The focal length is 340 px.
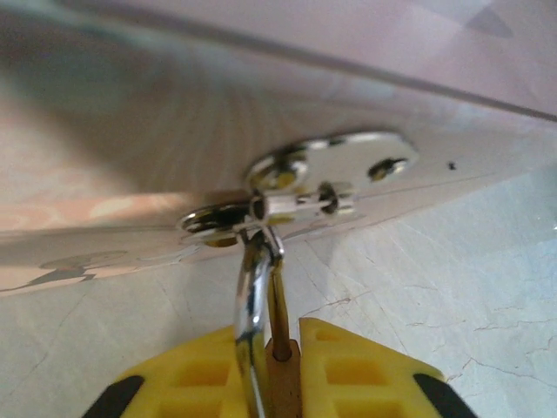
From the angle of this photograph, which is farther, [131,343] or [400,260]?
[400,260]

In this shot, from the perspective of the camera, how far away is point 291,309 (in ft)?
0.388

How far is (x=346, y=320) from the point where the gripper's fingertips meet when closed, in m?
0.046

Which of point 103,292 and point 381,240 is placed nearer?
point 103,292

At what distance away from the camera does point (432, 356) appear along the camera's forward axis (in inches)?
5.90

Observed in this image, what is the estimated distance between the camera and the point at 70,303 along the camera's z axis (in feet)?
0.274

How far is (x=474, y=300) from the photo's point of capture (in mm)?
184

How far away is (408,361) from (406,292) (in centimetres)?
9.3

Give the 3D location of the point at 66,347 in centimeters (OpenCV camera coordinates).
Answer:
(-4.9, 3.3, 8.0)

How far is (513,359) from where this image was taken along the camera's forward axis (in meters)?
0.185

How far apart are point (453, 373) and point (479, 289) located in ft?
0.189

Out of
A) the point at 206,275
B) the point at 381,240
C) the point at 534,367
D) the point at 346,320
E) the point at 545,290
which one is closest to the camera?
the point at 206,275

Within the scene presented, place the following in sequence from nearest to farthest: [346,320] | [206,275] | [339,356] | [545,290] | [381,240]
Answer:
[339,356]
[206,275]
[346,320]
[381,240]
[545,290]

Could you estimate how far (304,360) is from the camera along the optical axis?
0.232ft

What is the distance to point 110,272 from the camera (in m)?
0.086

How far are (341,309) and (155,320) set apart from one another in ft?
0.228

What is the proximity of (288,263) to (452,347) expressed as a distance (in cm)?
9.9

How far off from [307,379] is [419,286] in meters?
0.116

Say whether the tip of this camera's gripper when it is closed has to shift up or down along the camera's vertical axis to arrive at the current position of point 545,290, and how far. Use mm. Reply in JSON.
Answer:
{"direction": "down", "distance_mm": 21}

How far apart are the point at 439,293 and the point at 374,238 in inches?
1.90

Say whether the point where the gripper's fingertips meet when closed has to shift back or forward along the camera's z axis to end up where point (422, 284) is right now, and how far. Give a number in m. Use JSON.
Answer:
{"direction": "forward", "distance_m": 0.071}

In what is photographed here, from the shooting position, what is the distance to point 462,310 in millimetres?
175

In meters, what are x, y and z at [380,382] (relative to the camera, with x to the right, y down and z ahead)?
(0.021, 0.034, 0.067)

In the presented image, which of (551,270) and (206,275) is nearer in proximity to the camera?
(206,275)

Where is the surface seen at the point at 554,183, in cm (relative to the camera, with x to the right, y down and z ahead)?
(27.7, -2.6, 33.3)

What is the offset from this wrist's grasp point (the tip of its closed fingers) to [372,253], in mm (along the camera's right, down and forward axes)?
(43, -16, 58)

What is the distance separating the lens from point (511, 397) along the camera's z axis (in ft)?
0.565
